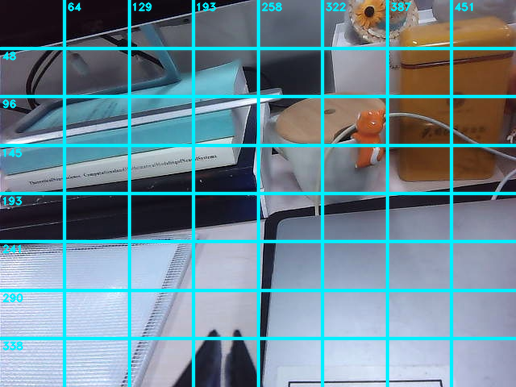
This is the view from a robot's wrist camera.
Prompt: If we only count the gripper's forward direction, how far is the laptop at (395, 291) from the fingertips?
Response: About 4.2 in

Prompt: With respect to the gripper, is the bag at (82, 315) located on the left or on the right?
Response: Left

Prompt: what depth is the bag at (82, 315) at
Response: About 11.7 in

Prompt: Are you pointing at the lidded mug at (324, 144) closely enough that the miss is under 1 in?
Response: No

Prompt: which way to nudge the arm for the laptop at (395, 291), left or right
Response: Right

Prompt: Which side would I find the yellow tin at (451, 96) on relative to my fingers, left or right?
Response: Right

